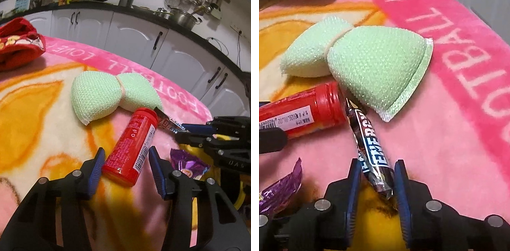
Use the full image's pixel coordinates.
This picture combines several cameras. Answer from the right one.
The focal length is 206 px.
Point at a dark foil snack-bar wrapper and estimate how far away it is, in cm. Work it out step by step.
Pixel: (371, 148)
Endpoints: (358, 153), (379, 143)
Apparent size = sqrt((379 - 358)^2 + (153 - 143)^2) = 23 px
Real size ≈ 1.4 cm
Distance from the camera = focal length * real size / apparent size = 206 * 1.4 / 23 = 12.5 cm
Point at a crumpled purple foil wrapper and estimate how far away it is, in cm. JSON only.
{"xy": [262, 200], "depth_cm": 9.7}
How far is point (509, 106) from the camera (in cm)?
14.5
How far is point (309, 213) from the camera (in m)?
0.071
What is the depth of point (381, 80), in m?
0.141
